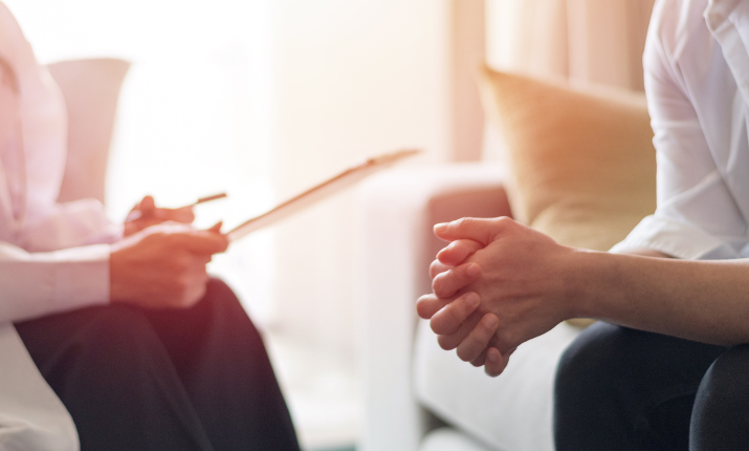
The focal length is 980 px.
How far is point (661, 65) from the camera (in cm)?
91.3
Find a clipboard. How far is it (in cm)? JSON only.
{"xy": [318, 193], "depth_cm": 95.9}
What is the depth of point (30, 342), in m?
0.91
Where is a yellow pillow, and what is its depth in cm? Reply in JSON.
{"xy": [573, 157], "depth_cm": 121.5}
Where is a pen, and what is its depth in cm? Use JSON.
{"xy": [200, 200], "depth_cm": 102.0}
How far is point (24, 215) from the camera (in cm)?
103.1
